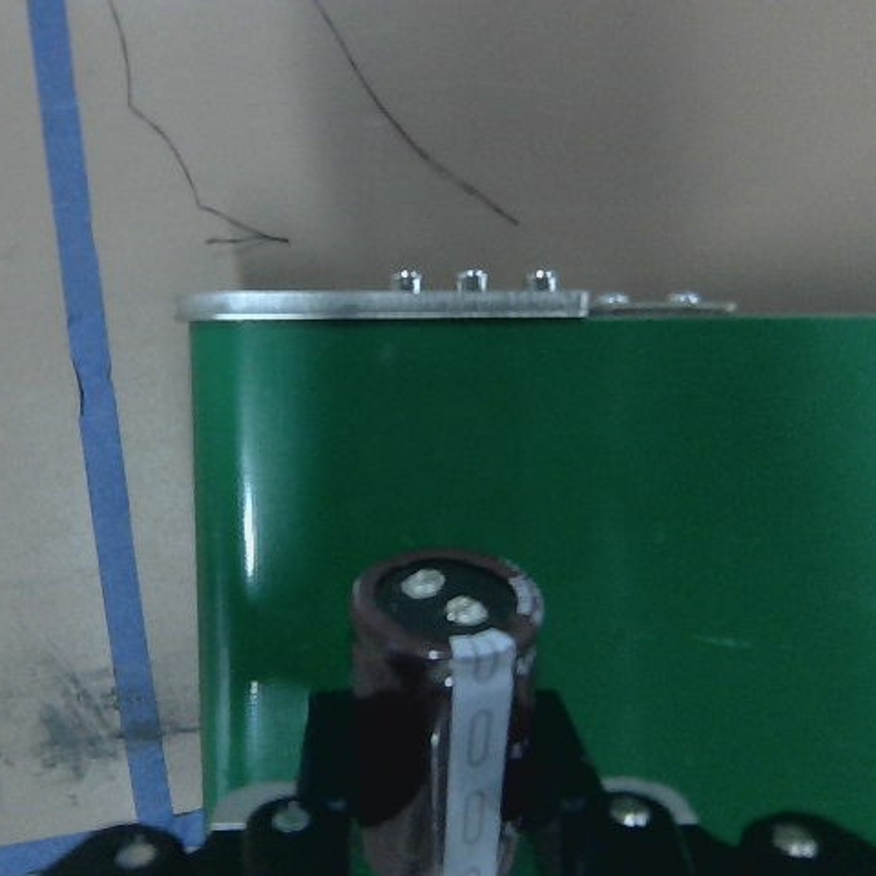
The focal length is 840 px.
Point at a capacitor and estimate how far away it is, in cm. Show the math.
Pixel: (444, 619)
Edges: (356, 713), (531, 713)
Size in pixels = 531 - 356 = 175 px
Physical size ~ 2.9 cm
Depth = focal length * physical size / size in pixels = 840 * 2.9 / 175 = 13.9 cm
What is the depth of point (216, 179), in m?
0.23
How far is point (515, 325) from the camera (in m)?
0.17
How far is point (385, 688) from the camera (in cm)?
13.6
